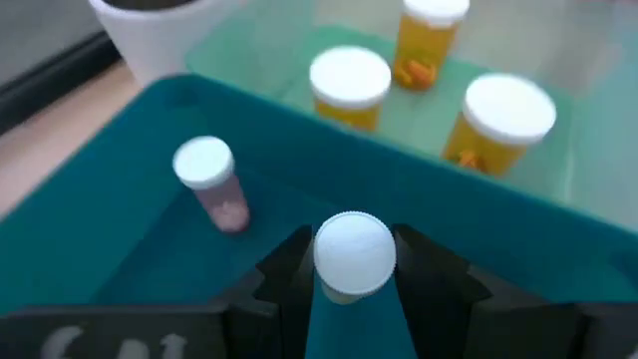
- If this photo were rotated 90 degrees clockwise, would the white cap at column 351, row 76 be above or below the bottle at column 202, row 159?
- Below
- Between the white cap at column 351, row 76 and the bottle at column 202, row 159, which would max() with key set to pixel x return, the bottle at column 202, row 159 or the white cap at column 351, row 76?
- The white cap
